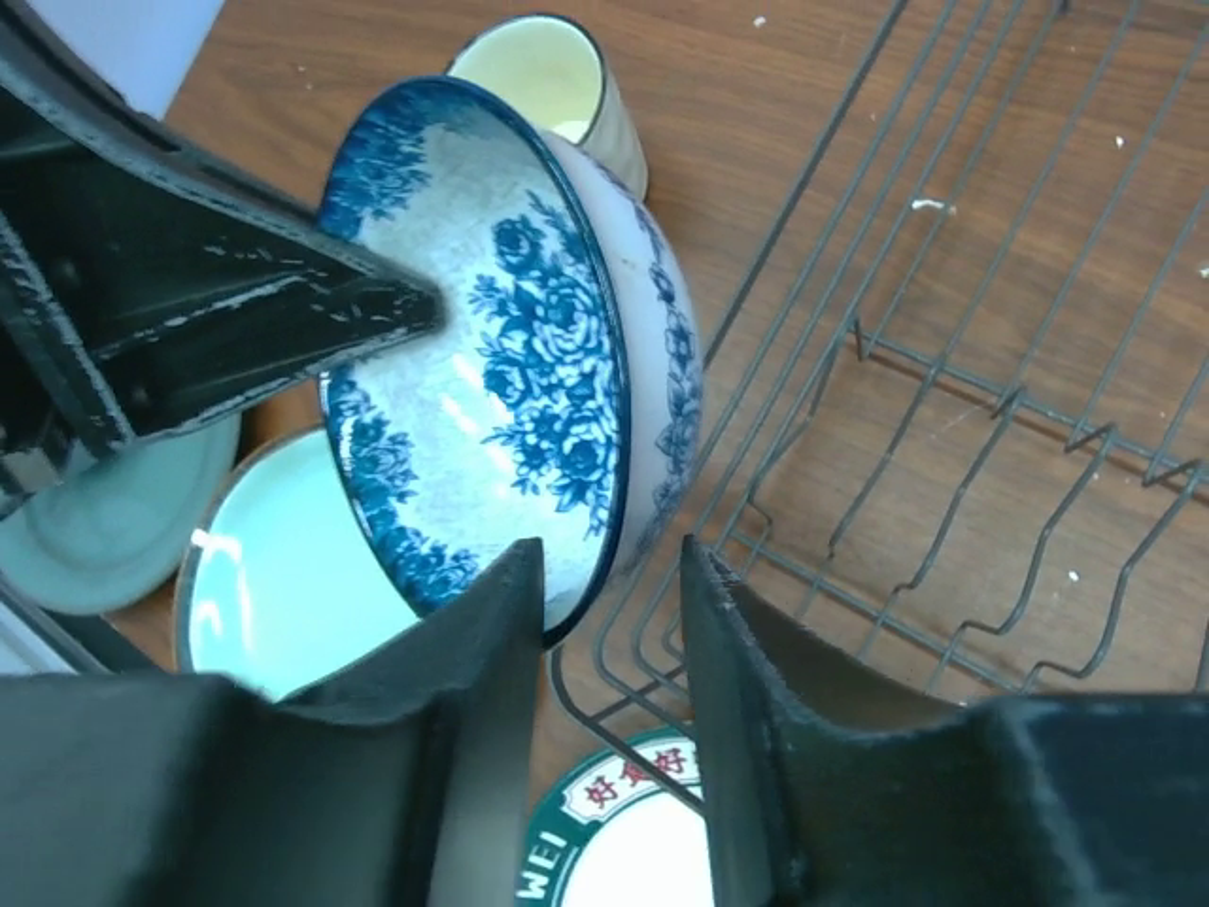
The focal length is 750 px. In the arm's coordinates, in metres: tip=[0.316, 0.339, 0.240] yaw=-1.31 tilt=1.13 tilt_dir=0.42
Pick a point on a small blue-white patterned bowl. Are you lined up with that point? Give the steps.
Small blue-white patterned bowl: pixel (543, 416)
Going straight down, the gripper lands at: (612, 554)
Gap right in the image ≈ -0.029 m
Gap up in the image ≈ 0.041 m
Image right, in the arm's axes = (cos(yaw), sin(yaw)) = (cos(-1.31), sin(-1.31)) = (0.258, -0.966)
Image up, in the arm's axes = (-sin(yaw), cos(yaw)) = (0.966, 0.258)
Move = gap right × image right + gap up × image up = -0.029 × (0.258, -0.966) + 0.041 × (0.966, 0.258) = (0.032, 0.039) m
Goal = tip + move = (0.316, 0.339) + (0.032, 0.039) = (0.348, 0.378) m
Distance to move = √(0.032² + 0.039²) = 0.050 m
Lined up (within 0.02 m)? 0.050 ≥ 0.02, so no
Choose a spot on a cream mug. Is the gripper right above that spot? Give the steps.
Cream mug: pixel (539, 61)
Going straight down, the gripper lands at: (612, 554)
Gap right in the image ≈ -0.084 m
Gap up in the image ≈ 0.255 m
Image right, in the arm's axes = (cos(yaw), sin(yaw)) = (cos(-1.31), sin(-1.31)) = (0.258, -0.966)
Image up, in the arm's axes = (-sin(yaw), cos(yaw)) = (0.966, 0.258)
Move = gap right × image right + gap up × image up = -0.084 × (0.258, -0.966) + 0.255 × (0.966, 0.258) = (0.225, 0.147) m
Goal = tip + move = (0.316, 0.339) + (0.225, 0.147) = (0.541, 0.486) m
Distance to move = √(0.225² + 0.147²) = 0.269 m
Lined up (within 0.02 m)? 0.269 ≥ 0.02, so no
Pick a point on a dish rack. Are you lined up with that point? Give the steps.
Dish rack: pixel (954, 435)
Going straight down, the gripper lands at: (612, 554)
Gap right in the image ≈ 0.093 m
Gap up in the image ≈ 0.076 m
Image right, in the arm's axes = (cos(yaw), sin(yaw)) = (cos(-1.31), sin(-1.31)) = (0.258, -0.966)
Image up, in the arm's axes = (-sin(yaw), cos(yaw)) = (0.966, 0.258)
Move = gap right × image right + gap up × image up = 0.093 × (0.258, -0.966) + 0.076 × (0.966, 0.258) = (0.097, -0.070) m
Goal = tip + move = (0.316, 0.339) + (0.097, -0.070) = (0.413, 0.269) m
Distance to move = √(0.097² + (-0.070)²) = 0.120 m
Lined up (within 0.02 m)? 0.120 ≥ 0.02, so no
